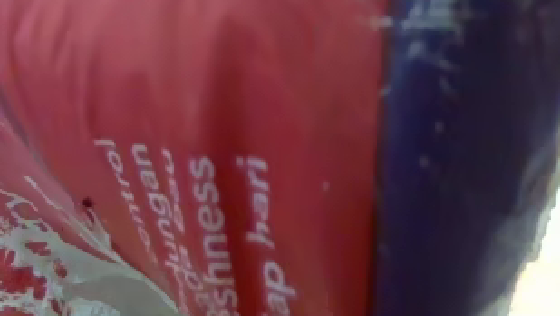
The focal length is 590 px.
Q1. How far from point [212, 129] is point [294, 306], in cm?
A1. About 2cm.

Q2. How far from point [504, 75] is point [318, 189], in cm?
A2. About 2cm.

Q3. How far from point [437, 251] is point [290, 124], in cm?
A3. About 2cm.

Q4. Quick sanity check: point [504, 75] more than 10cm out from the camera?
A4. No.

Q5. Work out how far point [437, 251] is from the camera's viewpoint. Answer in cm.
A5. Roughly 6cm from the viewpoint.

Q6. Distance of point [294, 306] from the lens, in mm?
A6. Its depth is about 65mm.

